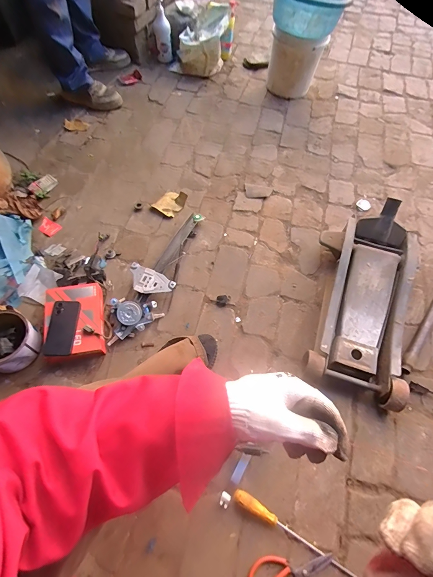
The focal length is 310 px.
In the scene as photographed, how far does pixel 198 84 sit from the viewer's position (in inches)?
63.73

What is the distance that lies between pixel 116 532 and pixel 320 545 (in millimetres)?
458

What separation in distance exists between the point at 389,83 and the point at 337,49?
17.40 inches

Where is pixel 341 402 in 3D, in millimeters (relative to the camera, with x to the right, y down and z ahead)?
(340, 315, 836)

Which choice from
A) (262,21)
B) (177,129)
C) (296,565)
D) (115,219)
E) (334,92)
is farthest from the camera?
(262,21)

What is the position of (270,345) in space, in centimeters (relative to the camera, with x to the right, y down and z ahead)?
(16.0, 17.4, 91.2)

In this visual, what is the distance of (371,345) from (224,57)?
167.2 centimetres

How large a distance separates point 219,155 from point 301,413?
1246 millimetres

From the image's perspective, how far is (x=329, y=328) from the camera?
85.1cm

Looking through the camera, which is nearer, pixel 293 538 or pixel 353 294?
pixel 293 538

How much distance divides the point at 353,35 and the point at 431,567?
2.603 meters

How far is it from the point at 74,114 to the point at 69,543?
1.607 m

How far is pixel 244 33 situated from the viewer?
1.912 m

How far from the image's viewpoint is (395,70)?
1726mm

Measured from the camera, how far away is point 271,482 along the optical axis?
0.753 meters

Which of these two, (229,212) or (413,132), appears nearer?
(229,212)

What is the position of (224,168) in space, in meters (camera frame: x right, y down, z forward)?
(0.031, -0.496, 1.292)

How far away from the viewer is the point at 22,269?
2.999ft

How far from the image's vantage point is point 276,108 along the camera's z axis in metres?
1.518

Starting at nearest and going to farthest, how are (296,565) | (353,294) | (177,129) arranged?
(296,565)
(353,294)
(177,129)

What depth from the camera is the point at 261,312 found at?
38.01 inches

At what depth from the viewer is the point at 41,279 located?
0.952 meters

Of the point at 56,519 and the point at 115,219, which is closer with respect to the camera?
the point at 56,519
